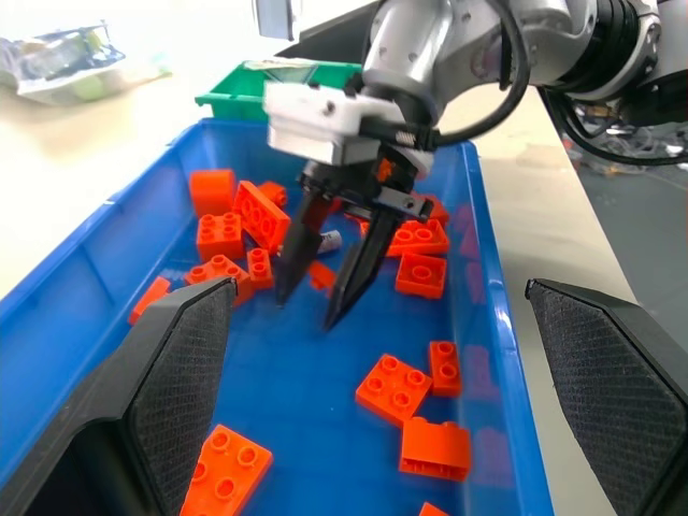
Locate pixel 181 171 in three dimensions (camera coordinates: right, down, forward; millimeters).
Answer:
(-122, -70, 320)

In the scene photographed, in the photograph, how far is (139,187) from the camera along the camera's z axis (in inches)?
10.73

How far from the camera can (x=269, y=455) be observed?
7.43 inches

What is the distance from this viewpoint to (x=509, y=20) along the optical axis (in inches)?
7.65

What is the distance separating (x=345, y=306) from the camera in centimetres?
24.2

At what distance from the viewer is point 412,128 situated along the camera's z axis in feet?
0.585

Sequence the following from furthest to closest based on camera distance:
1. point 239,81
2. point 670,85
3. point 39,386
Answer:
point 239,81
point 670,85
point 39,386

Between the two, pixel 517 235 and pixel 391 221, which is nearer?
pixel 391 221

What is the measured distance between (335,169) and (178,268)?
0.143m

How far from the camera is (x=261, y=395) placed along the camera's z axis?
0.223 m

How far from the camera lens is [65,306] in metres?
0.216

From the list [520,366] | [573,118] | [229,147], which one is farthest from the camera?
[229,147]

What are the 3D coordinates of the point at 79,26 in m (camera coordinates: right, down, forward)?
(-0.335, -0.303, 0.532)

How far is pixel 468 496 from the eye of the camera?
181mm

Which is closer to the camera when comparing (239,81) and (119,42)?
(239,81)

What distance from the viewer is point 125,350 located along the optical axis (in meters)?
0.065

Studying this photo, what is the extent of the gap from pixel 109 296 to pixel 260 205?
117 millimetres

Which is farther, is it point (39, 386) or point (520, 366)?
point (39, 386)

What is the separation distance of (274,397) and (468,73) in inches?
7.91

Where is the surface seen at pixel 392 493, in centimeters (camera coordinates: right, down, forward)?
(2.3, 10.3, 18.8)

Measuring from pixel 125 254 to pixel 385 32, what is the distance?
7.78 inches

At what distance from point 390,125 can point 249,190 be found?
15.9 cm

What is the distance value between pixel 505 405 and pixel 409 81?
0.155 meters
